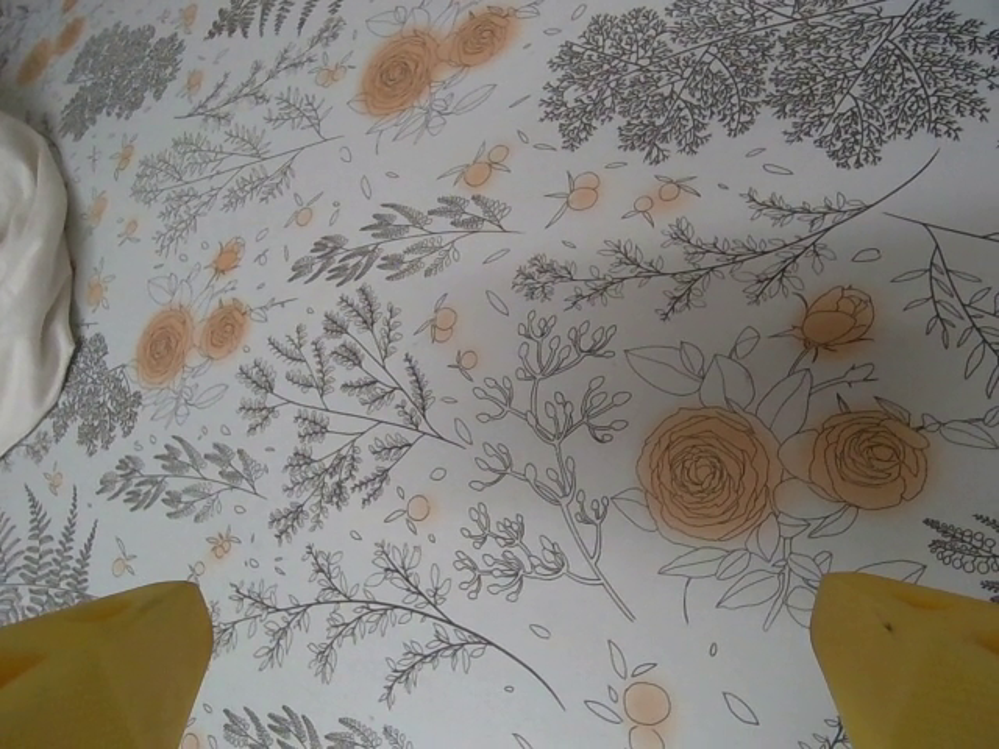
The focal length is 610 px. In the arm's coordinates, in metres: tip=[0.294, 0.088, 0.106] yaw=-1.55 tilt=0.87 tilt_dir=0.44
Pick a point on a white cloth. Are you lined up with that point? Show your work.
White cloth: at (36, 273)
Going straight down, the gripper lands at: (651, 593)
Error right in the picture: about -0.326 m
Error up in the picture: about 0.172 m
Picture right, in the arm's axes = (cos(yaw), sin(yaw)) = (cos(-1.55), sin(-1.55)) = (0.021, -1.000)
Picture up, in the arm's axes = (-sin(yaw), cos(yaw)) = (1.000, 0.021)
Move = error right * picture right + error up * picture up = -0.326 * (0.021, -1.000) + 0.172 * (1.000, 0.021) = (0.165, 0.330) m
Target = tip + move = (0.294, 0.088) + (0.165, 0.330) = (0.459, 0.418) m
Length of the move = sqrt(0.165^2 + 0.330^2) = 0.369 m
Lined up (within 0.02 m)? 0.369 >= 0.02, so no
